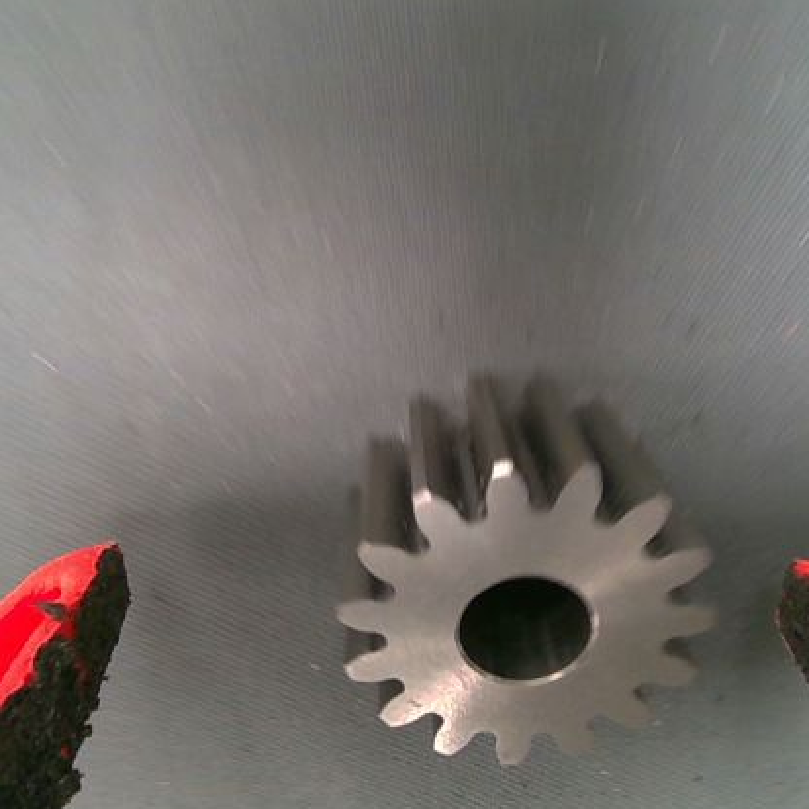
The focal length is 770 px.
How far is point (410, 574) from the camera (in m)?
0.086
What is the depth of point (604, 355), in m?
0.104
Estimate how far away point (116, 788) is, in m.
0.134
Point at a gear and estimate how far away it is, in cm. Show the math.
Location: (520, 612)
Edge pixels: (362, 540), (711, 611)
Size in pixels = √((711 − 362)² + (611 − 540)²) = 356 px
Physical size ≈ 4.1 cm
Depth = focal length × physical size ÷ size in pixels = 770 × 4.1 ÷ 356 = 8.9 cm
